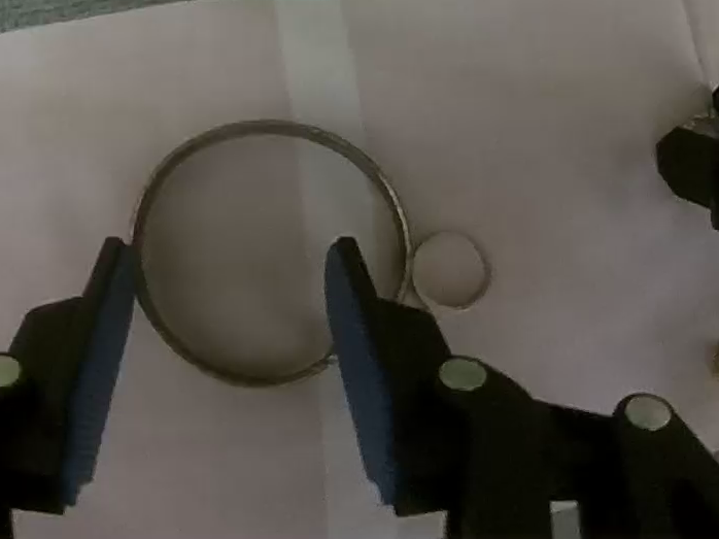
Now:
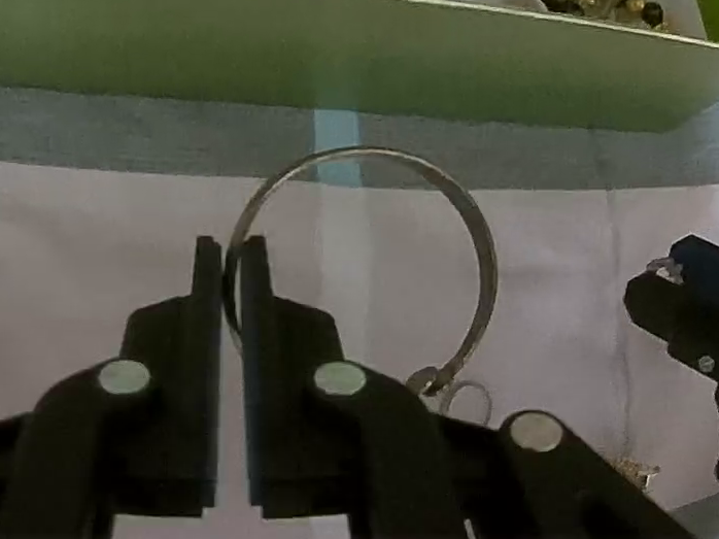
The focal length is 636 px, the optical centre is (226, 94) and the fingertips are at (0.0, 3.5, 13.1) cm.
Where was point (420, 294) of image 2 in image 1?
[434, 109]
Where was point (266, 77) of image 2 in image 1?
out of view
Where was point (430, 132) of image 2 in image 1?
out of view
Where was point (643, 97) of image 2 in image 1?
out of view
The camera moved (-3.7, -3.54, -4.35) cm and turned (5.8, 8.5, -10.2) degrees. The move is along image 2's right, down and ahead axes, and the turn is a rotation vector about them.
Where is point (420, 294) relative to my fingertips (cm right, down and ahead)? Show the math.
In image 1: (434, 109)
Lens distortion: too large to triangulate
Depth ≈ 18.4 cm
Right of the camera ≈ 6.0 cm
Down from the camera ≈ 6.2 cm
Offset = (right, down, depth) − fingertips = (6.0, 6.2, 18.4) − (0.0, 3.5, 13.1) = (6.0, 2.7, 5.3) cm
If I closed now, would that point be between the fingertips? no
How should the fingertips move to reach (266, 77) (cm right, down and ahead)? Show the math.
In image 1: out of view, so can't triangulate
Depth ≈ 18.3 cm
Right of the camera = (x − centre x) × depth / focal length = (266 − 226) × 18.3 / 636 = 1.2 cm
Down from the camera = (y − centre y) × depth / focal length = (77 − 94) × 18.3 / 636 = -0.5 cm
Offset = (right, down, depth) − fingertips = (1.2, -0.5, 18.3) − (0.0, 3.5, 13.1) = (1.2, -4.0, 5.2) cm
If I closed now, would that point be between the fingertips? no
